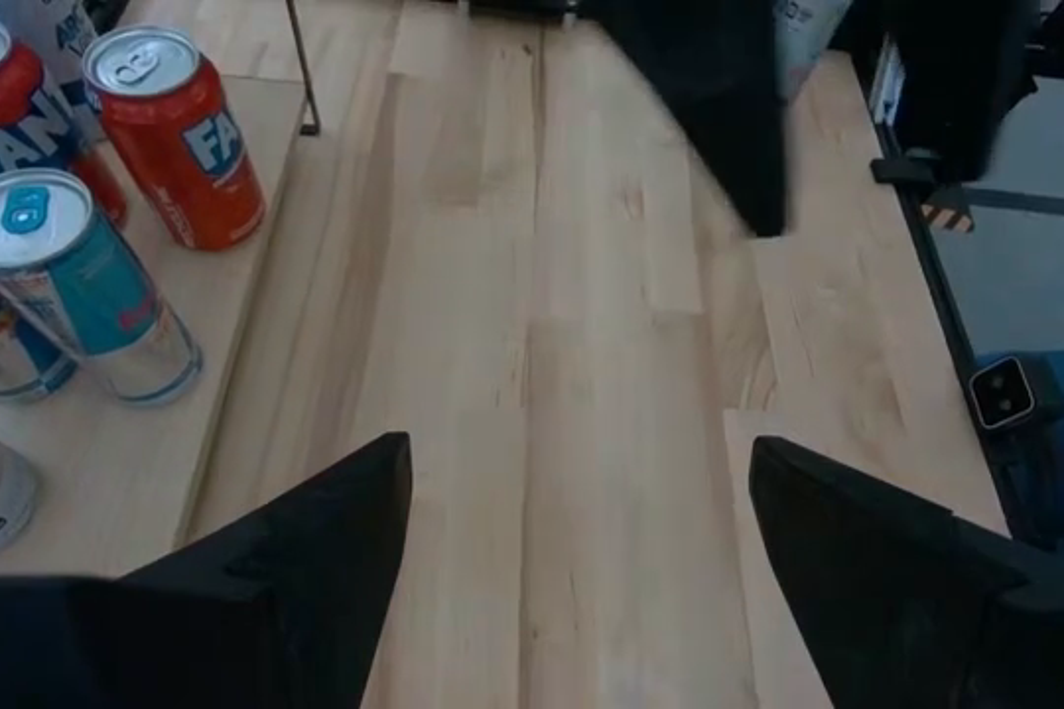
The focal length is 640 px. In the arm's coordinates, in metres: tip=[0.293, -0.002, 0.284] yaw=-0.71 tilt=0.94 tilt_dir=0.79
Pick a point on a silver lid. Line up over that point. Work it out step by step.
Silver lid: at (144, 60)
Going straight down, the gripper lands at: (510, 684)
Error right in the picture ≈ -0.208 m
Error up in the picture ≈ 0.268 m
Picture right, in the arm's axes = (cos(yaw), sin(yaw)) = (cos(-0.71), sin(-0.71)) = (0.758, -0.652)
Picture up, in the arm's axes = (-sin(yaw), cos(yaw)) = (0.652, 0.758)
Move = error right * picture right + error up * picture up = -0.208 * (0.758, -0.652) + 0.268 * (0.652, 0.758) = (0.017, 0.339) m
Target = tip + move = (0.293, -0.002) + (0.017, 0.339) = (0.310, 0.337) m
Length of the move = sqrt(0.017^2 + 0.339^2) = 0.339 m
Lined up to begin with (within 0.02 m)? 0.339 >= 0.02, so no
